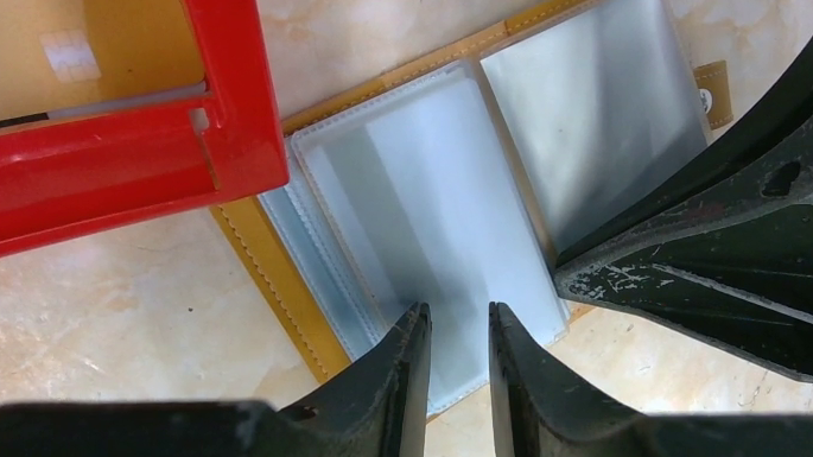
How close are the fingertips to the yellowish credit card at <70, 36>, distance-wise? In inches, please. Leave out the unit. 4.6
